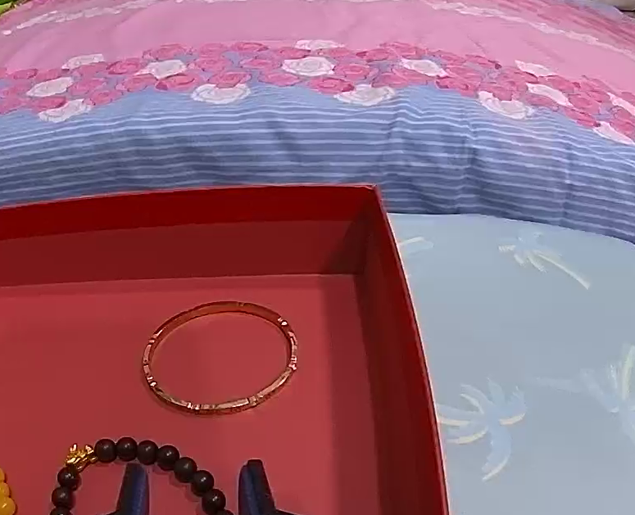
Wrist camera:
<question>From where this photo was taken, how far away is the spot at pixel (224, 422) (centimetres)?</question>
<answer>17.5 cm</answer>
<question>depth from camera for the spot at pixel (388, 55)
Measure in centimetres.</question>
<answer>38.3 cm</answer>
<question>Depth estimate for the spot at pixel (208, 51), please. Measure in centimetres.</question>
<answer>38.6 cm</answer>
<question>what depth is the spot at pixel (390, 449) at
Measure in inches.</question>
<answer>6.3 in</answer>
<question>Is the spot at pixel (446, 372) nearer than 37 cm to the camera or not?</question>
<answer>Yes</answer>
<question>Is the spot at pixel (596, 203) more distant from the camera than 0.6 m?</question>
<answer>No</answer>
